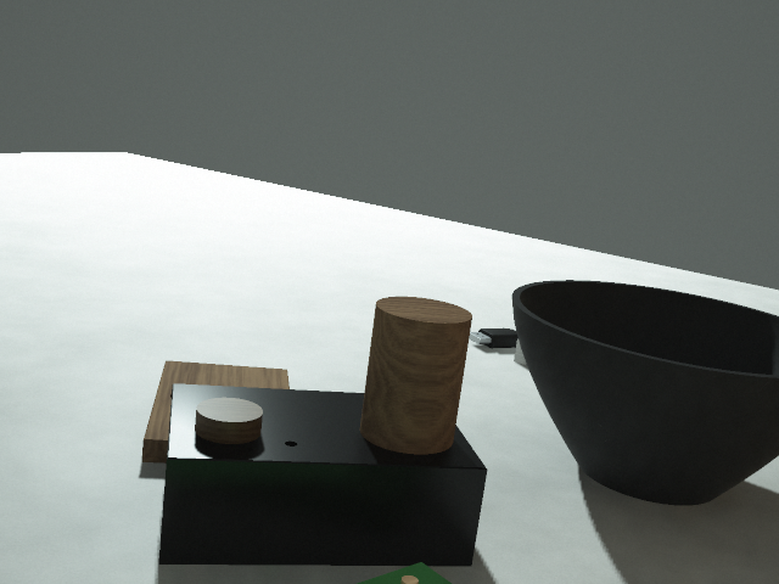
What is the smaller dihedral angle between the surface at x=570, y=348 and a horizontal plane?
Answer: 76 degrees
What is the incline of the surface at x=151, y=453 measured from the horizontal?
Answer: 90 degrees
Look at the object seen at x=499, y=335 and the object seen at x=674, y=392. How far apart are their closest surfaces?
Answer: 125 millimetres
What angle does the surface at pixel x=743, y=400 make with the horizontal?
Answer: 71 degrees
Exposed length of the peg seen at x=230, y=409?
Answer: 8 millimetres
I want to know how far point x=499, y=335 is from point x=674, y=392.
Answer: 258 millimetres
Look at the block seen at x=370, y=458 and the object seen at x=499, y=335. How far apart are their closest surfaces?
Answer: 216 millimetres
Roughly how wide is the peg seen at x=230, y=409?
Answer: 23 millimetres
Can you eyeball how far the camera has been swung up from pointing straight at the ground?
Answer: 77 degrees
